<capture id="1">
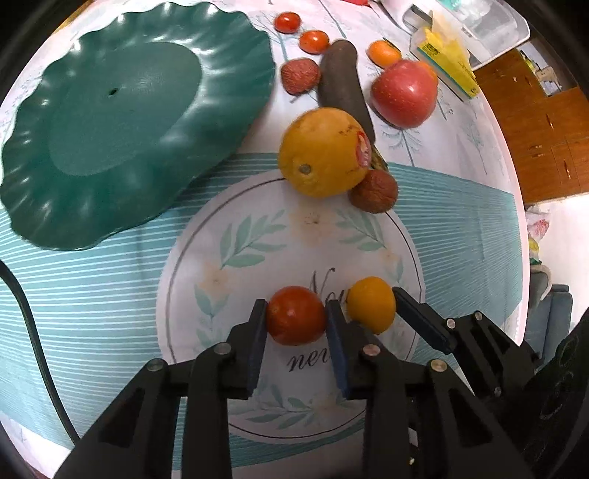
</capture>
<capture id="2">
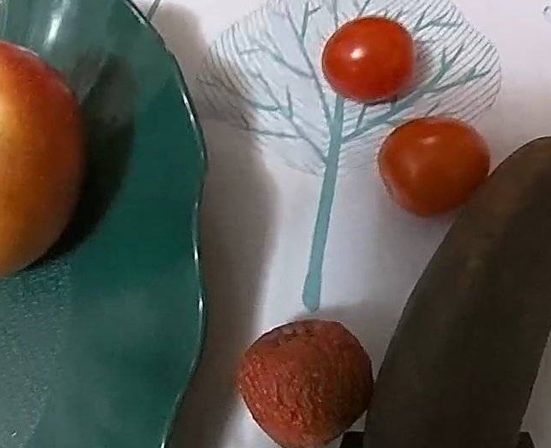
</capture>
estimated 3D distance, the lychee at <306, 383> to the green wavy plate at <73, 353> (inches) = 2.9
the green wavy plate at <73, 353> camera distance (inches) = 5.5
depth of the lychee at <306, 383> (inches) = 4.2
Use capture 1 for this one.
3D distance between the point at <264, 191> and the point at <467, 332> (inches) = 6.3
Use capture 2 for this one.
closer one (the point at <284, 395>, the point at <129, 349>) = point at <284, 395>
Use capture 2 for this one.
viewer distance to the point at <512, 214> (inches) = 4.0
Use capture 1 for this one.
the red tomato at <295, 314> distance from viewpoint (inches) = 4.1
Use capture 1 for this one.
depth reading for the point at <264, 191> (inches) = 5.3
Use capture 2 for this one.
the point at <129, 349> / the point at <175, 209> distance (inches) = 1.4
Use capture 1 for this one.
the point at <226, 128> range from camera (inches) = 4.4
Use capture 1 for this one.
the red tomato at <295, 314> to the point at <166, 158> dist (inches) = 4.4
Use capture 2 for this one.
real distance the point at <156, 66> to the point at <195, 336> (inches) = 3.1
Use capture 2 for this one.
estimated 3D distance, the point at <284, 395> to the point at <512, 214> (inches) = 2.4
